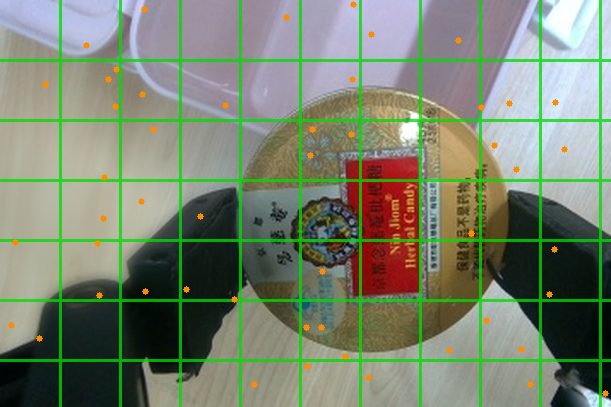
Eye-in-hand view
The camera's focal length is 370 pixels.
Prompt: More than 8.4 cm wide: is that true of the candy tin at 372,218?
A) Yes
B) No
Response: B

